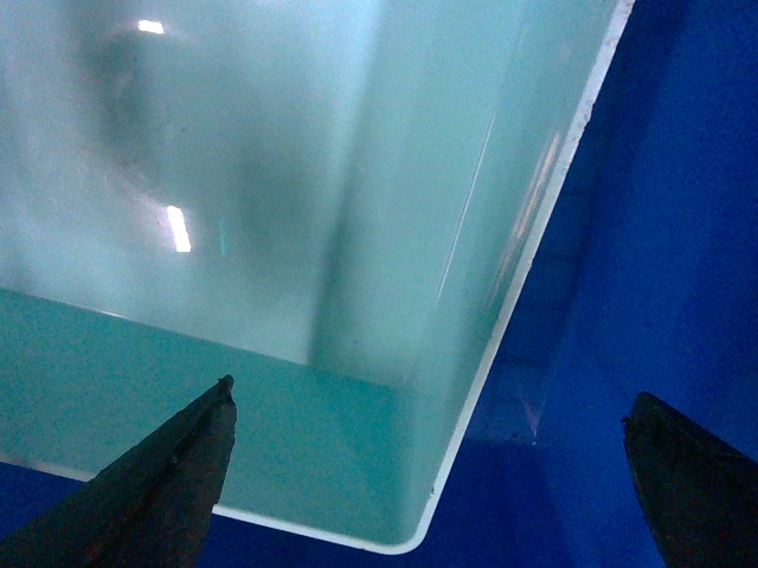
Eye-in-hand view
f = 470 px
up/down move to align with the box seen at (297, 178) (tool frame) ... 0.6 centimeters up
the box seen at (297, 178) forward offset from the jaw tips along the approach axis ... 14.4 centimeters
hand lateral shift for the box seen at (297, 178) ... 5.4 centimeters left
